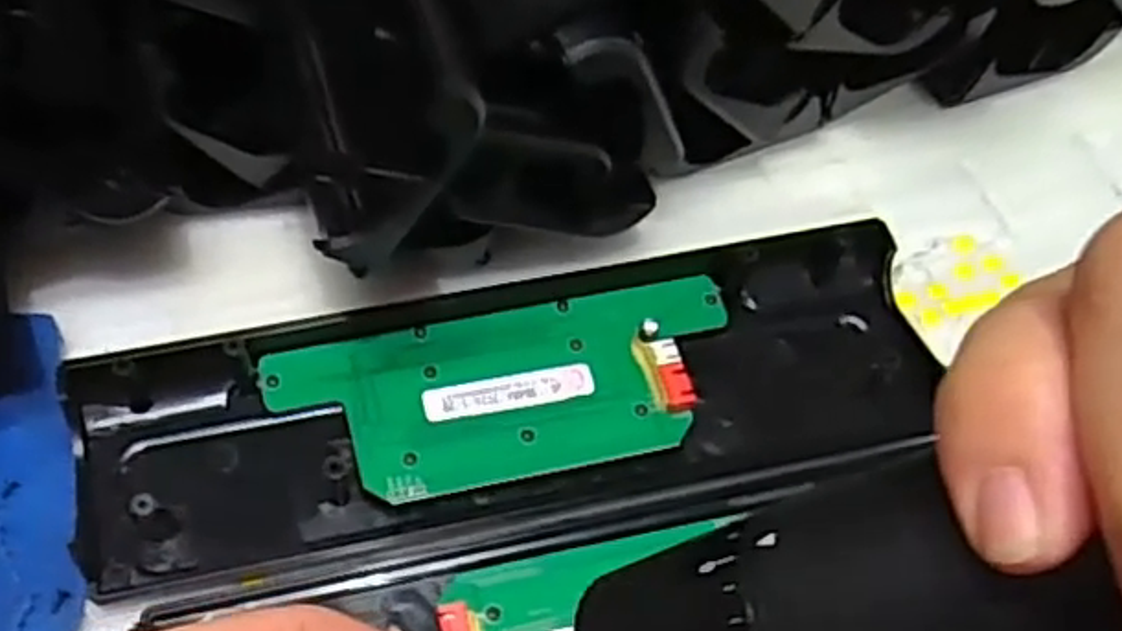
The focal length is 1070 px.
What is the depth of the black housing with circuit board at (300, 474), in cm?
30.5
